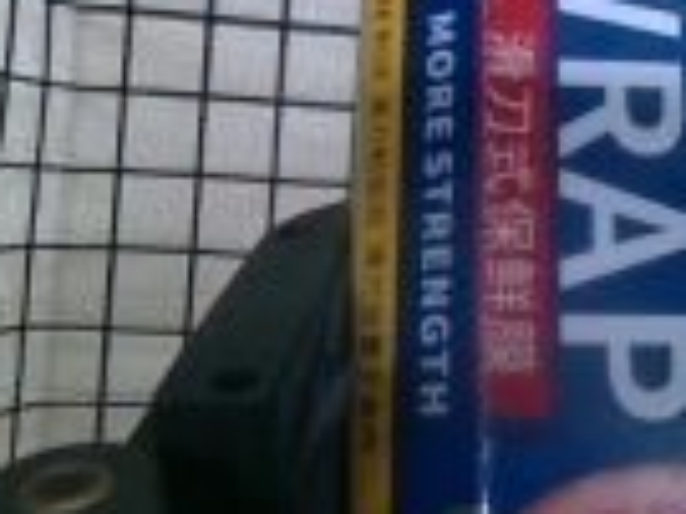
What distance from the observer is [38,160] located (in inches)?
7.50

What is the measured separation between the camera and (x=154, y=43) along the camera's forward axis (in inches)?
7.46

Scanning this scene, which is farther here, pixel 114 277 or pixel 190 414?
pixel 114 277

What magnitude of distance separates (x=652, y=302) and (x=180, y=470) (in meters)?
0.04

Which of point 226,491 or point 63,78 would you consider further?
point 63,78

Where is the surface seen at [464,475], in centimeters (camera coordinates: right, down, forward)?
(0.9, 1.6, 8.0)

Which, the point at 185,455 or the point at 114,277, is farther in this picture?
the point at 114,277

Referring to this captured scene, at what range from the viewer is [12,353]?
0.634 feet

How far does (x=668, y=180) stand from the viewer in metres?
0.08

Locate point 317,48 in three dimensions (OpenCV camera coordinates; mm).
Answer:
(-4, -35, 188)

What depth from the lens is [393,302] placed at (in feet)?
0.28

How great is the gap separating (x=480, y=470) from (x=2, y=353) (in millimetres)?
131

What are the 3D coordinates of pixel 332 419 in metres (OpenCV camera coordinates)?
(0.000, 0.012, 0.084)

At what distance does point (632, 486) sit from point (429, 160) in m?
0.03

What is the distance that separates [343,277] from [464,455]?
0.064ft

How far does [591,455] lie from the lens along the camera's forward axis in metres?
0.08

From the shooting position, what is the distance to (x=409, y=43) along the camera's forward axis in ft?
0.29

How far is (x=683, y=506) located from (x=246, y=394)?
3.2cm

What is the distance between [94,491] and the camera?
74mm

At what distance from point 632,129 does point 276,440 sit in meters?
0.04

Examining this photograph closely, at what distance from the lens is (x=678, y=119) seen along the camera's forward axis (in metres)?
0.08
